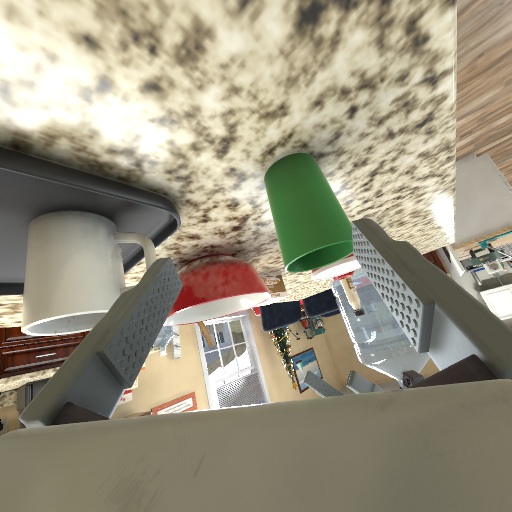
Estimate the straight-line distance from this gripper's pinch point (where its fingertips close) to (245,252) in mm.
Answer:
331

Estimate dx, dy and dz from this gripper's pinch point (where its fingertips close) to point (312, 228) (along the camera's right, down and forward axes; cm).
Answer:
(4.6, -2.4, 7.0)

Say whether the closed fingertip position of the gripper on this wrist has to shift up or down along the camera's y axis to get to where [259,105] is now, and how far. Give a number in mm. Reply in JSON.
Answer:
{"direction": "up", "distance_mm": 115}

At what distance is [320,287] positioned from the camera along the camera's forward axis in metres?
1.193

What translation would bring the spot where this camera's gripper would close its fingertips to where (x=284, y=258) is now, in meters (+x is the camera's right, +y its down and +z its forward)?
(0.025, 0.002, 0.092)

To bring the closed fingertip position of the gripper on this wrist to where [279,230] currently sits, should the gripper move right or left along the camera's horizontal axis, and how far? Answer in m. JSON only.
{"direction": "right", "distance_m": 0.020}

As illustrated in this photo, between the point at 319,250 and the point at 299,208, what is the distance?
2.87 inches

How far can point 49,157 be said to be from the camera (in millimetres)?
183

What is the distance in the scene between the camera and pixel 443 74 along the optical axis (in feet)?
0.687

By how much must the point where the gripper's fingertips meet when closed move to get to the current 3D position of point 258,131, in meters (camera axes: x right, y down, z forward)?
(0.000, -0.106, 0.066)

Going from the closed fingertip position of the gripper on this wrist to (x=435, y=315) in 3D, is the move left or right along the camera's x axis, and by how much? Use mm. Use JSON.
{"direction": "right", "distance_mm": 51}

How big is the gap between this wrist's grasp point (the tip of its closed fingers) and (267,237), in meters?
0.293

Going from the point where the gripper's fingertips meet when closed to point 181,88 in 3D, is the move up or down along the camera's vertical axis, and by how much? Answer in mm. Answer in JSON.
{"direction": "up", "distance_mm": 109}

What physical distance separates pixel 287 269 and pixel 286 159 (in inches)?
4.30

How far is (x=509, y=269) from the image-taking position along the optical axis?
6.049 meters

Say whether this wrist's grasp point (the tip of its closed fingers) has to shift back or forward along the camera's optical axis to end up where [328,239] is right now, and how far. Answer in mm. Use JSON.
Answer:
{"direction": "forward", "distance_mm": 63}

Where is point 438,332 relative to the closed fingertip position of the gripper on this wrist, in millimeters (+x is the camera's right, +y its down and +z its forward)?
(52, 23, -72)

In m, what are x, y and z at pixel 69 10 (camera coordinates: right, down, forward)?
(-0.087, -0.115, 0.116)

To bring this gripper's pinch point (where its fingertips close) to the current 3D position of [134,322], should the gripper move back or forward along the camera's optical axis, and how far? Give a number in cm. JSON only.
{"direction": "back", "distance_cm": 4.0}

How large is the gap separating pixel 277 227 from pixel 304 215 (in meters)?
0.034
